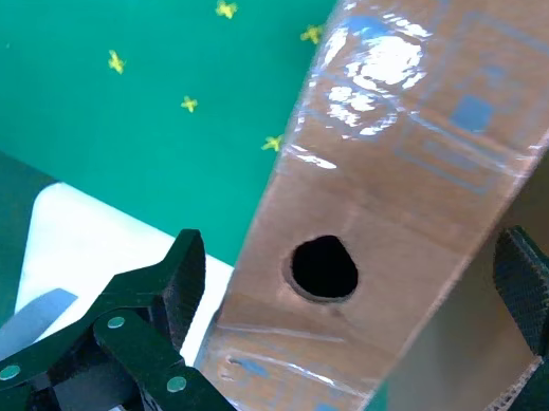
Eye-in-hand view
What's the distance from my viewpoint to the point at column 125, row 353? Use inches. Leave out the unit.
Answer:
3.7
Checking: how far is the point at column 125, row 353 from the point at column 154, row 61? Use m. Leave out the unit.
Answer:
0.299
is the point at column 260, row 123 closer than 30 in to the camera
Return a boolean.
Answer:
true
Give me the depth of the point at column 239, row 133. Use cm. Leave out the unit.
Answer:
36.4
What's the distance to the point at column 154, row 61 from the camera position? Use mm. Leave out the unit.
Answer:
354
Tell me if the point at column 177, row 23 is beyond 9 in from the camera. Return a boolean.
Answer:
true
